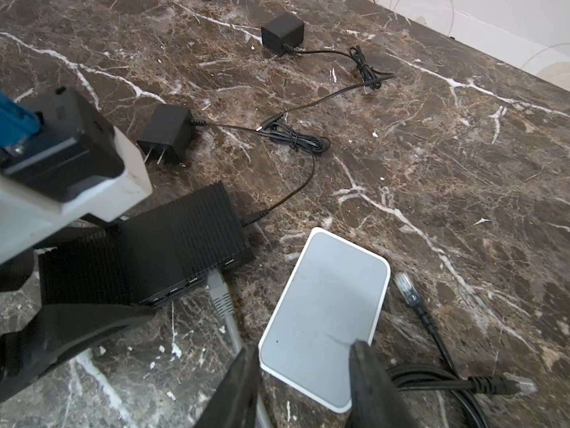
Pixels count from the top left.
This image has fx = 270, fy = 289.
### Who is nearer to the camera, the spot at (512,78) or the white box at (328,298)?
The white box at (328,298)

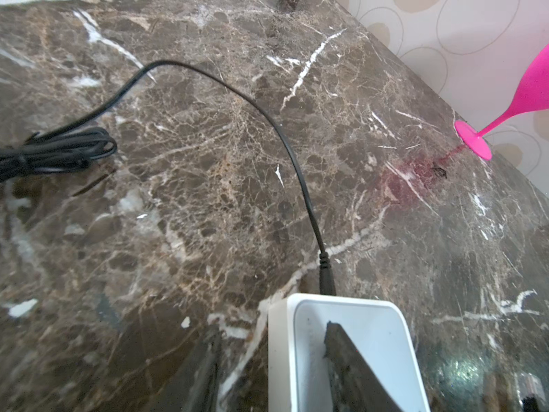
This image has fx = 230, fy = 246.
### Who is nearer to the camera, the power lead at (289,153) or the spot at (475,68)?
The power lead at (289,153)

